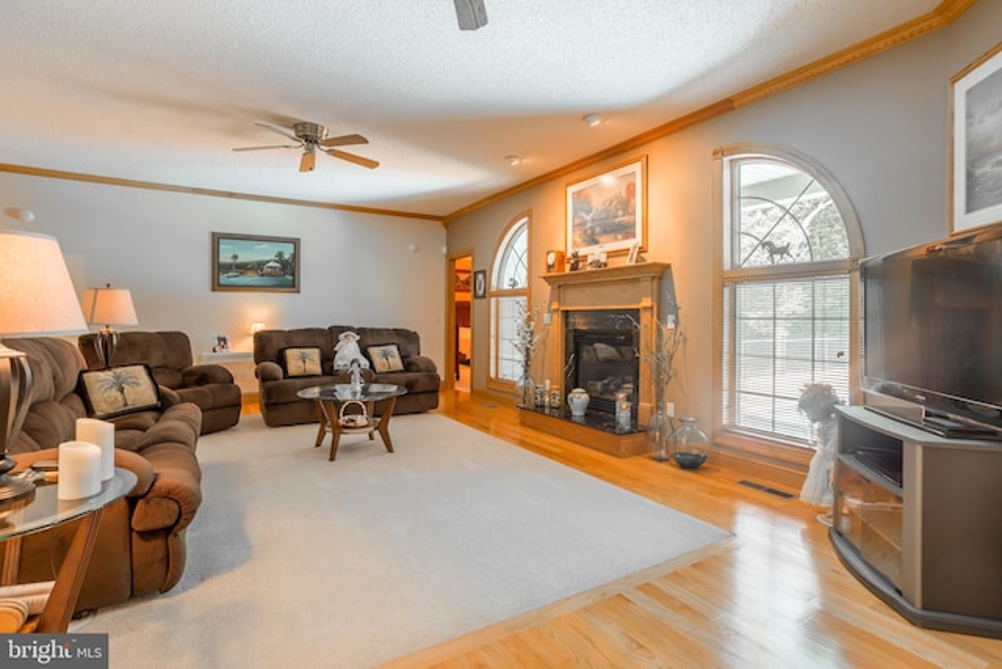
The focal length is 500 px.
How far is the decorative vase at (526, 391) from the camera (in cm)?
573.4
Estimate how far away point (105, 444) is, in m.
1.50
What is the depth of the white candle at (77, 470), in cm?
134.0
